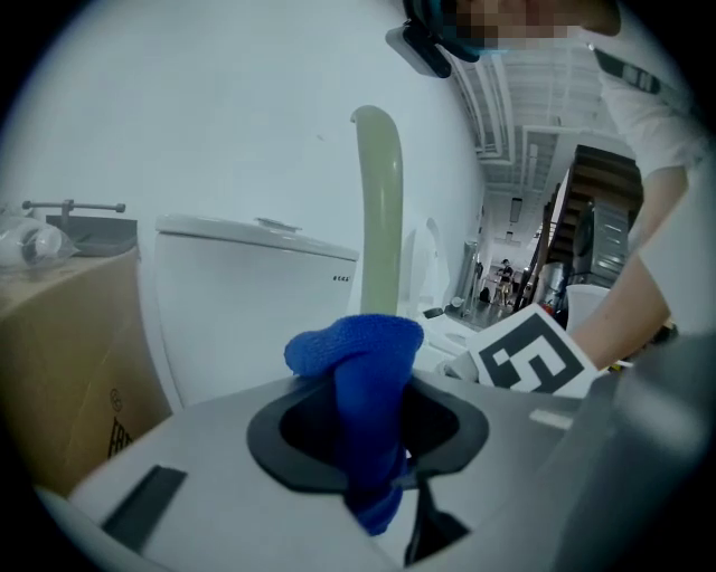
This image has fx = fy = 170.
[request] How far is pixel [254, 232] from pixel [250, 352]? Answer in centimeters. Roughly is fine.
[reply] Roughly 21 centimeters
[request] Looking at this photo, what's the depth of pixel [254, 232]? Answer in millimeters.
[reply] Roughly 217 millimeters
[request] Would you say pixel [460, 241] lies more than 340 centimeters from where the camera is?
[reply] Nope
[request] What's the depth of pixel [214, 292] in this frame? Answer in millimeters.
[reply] Roughly 199 millimeters
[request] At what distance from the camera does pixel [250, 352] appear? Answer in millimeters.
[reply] Roughly 260 millimeters
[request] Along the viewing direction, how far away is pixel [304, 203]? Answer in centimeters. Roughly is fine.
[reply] Roughly 46 centimeters
